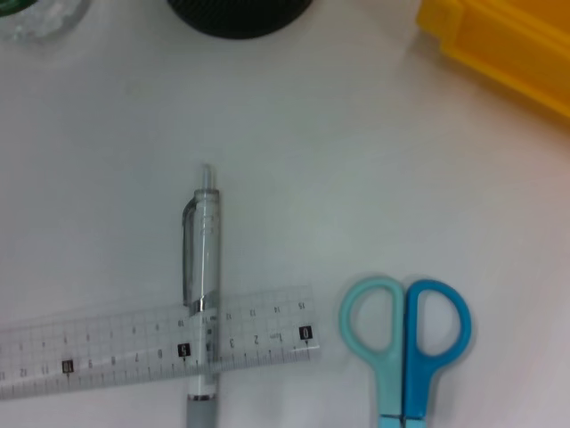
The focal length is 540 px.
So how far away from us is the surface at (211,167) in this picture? Somewhere near 0.239 metres.
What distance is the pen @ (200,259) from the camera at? I'd say 0.228 metres.
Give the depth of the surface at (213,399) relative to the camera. It's about 0.219 metres away.
